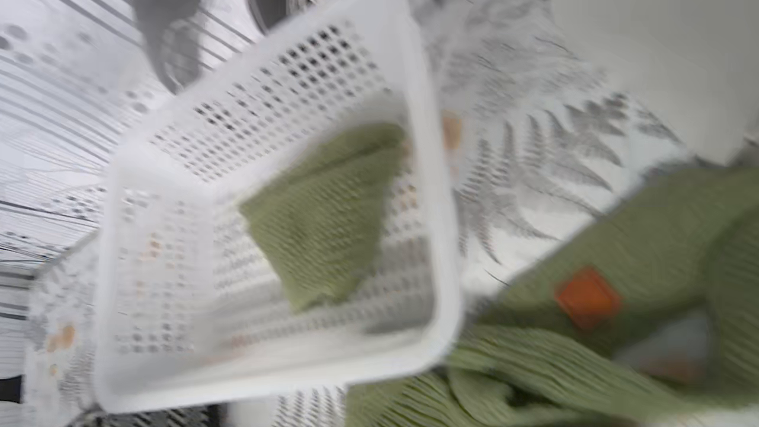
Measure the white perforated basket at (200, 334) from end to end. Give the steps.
Real size ≈ 27.3 cm
Endpoints: (240, 55), (286, 390)
Size in pixels = √((286 − 240)² + (390 − 55)²) = 338 px
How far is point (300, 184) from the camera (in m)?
0.320
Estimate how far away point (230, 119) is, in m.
0.413
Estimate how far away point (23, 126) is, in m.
0.470
